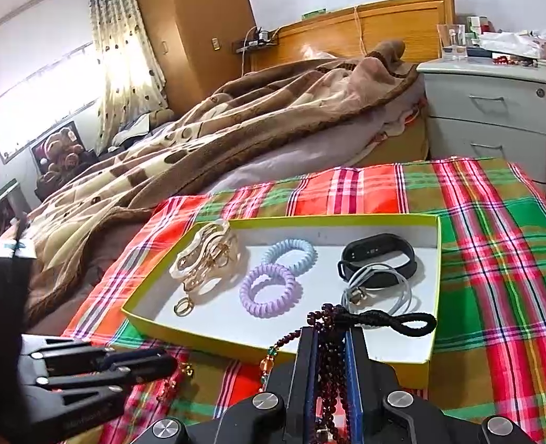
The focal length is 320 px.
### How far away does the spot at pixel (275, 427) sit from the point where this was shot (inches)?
About 2.7 inches

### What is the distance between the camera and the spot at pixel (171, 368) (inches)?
About 8.7 inches

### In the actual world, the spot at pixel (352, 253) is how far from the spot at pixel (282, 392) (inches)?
About 8.1 inches

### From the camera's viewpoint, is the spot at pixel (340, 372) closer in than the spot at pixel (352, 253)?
Yes

